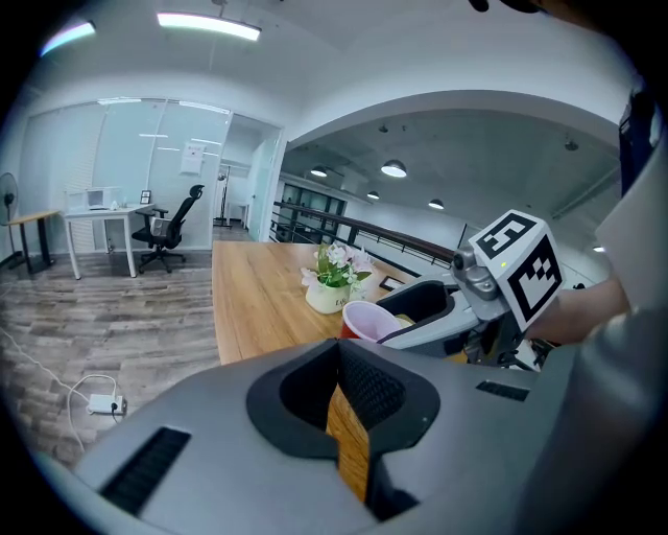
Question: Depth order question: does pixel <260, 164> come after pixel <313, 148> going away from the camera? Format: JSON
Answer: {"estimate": false}

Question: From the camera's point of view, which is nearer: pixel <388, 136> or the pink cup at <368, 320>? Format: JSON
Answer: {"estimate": "pink cup at <368, 320>"}

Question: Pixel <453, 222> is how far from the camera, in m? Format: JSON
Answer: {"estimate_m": 4.52}

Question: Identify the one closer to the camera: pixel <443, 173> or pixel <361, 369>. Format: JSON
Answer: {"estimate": "pixel <361, 369>"}

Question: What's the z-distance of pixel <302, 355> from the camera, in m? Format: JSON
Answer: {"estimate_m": 0.08}

